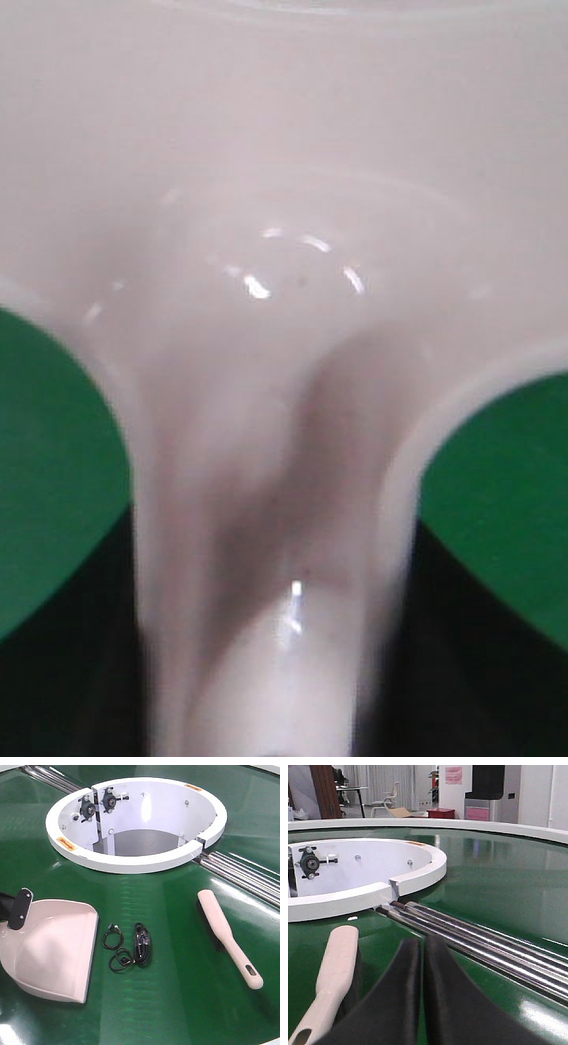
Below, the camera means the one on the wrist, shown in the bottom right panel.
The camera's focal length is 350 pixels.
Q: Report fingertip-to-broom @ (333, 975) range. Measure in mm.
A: 270 mm.
